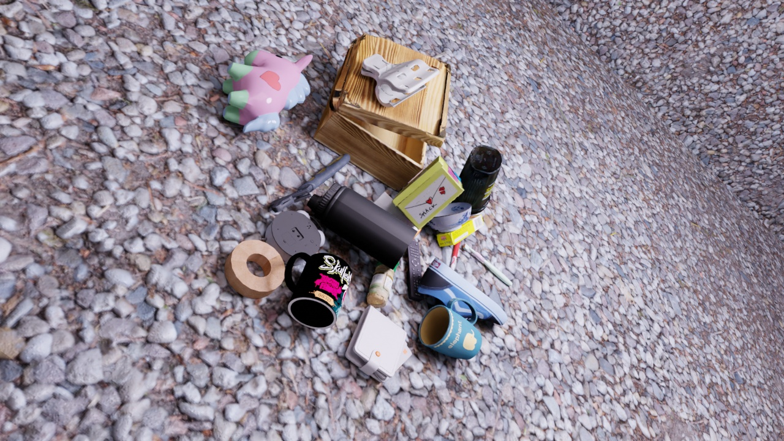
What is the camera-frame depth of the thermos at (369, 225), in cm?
104.2
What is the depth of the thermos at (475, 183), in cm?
127.2
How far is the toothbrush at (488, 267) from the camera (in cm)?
130.5
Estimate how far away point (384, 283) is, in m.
1.040
